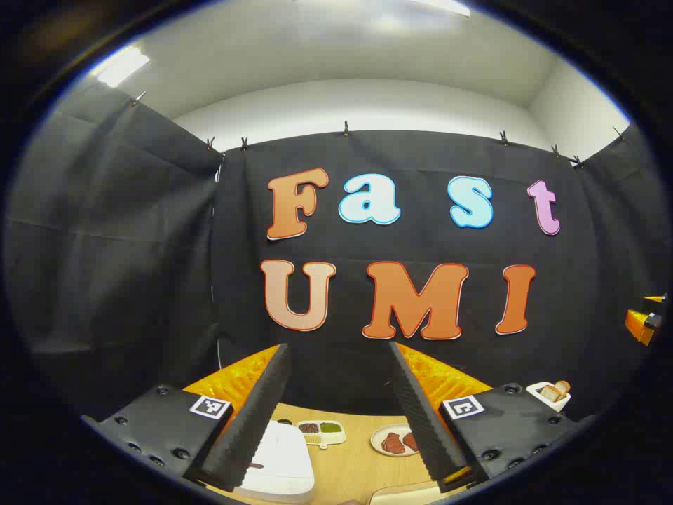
I need to know which is nearer the camera, the point at (242,118) or the point at (505,164). Answer: The closer one is the point at (505,164).
Based on this photo, what's the distance between the point at (289,264) and the point at (453,157)? Answer: Just about 85.1 cm.
distance camera the point at (289,264) Answer: That's 87.2 cm.
how far apart the point at (242,118) and the point at (459,405) Answer: Roughly 228.1 cm in a straight line.
Of the two, the point at (459,405) and the point at (250,229), which one is farther back? Answer: The point at (250,229) is the farther one.
What's the z-distance of the point at (511,176) from the camera? Answer: Close to 68.6 cm.
Looking at this photo, what's the depth of the point at (453,157)? Answer: Depth: 77.2 cm.
How far does the point at (505,164) sit from the point at (511,176)? Answer: The distance is about 7.2 cm.
